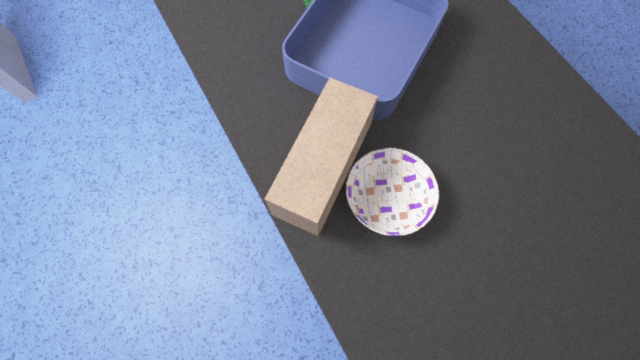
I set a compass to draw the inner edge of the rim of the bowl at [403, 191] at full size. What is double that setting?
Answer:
approximately 6 inches
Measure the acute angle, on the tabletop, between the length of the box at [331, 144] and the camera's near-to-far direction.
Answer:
approximately 25 degrees
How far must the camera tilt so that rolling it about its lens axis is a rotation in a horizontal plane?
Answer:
approximately 20 degrees
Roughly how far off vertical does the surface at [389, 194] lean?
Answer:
approximately 90 degrees
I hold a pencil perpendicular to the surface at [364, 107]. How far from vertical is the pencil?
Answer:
approximately 1 degree
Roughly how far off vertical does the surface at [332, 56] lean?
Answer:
approximately 90 degrees
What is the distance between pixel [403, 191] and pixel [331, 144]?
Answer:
approximately 7 inches
